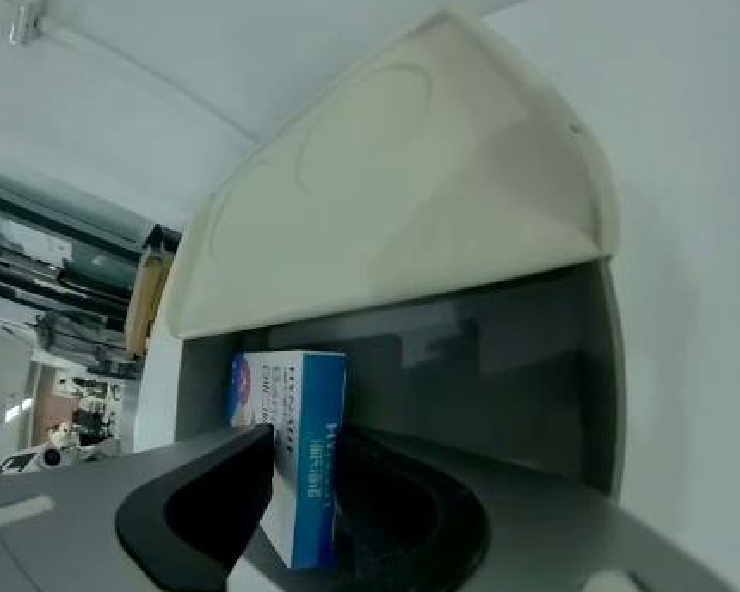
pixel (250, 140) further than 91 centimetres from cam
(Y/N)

N

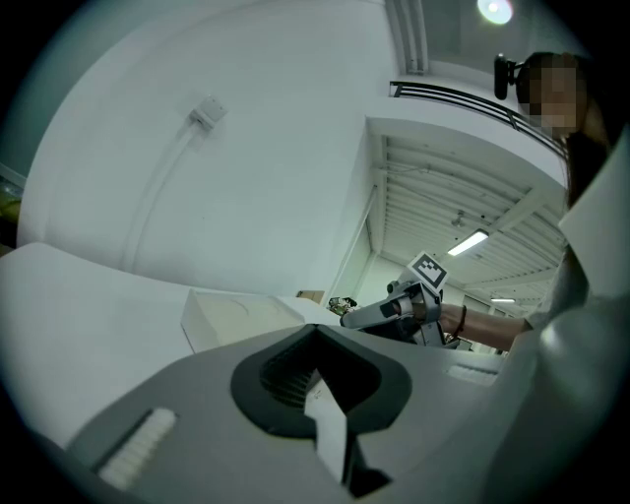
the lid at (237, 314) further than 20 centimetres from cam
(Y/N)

Y

